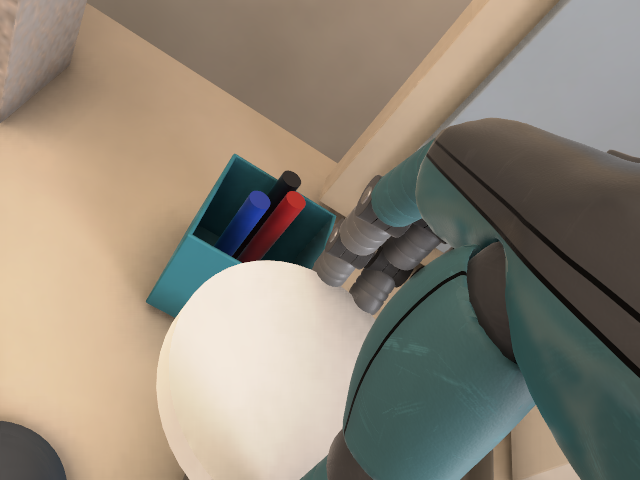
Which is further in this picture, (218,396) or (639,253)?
(218,396)

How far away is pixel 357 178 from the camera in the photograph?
0.536 metres

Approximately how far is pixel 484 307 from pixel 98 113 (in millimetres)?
502

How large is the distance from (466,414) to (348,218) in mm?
109

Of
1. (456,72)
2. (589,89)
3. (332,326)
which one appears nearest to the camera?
(332,326)

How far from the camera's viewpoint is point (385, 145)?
0.504m

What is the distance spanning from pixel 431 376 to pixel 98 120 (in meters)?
0.493

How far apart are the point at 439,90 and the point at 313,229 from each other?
0.155 metres

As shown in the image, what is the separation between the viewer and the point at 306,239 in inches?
18.60

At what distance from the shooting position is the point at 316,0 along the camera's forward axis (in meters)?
0.879

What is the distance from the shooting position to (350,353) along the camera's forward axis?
0.195 m

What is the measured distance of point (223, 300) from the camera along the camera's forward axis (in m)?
0.179

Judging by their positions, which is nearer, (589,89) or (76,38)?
(589,89)

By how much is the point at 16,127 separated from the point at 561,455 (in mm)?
542

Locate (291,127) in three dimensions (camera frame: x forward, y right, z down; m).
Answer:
(1.052, -0.054, -0.214)

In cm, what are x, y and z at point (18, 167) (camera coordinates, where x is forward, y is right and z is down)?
(43.9, -23.9, -5.8)

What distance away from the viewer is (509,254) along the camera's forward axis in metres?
0.083

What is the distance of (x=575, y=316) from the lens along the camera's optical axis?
66 mm

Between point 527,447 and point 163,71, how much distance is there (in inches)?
20.80

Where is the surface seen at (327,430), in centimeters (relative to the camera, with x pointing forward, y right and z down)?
(17.2, 0.2, 5.9)

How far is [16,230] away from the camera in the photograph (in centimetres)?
40.9

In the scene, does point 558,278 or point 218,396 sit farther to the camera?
point 218,396

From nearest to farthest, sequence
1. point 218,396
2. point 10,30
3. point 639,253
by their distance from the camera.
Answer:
point 639,253
point 218,396
point 10,30
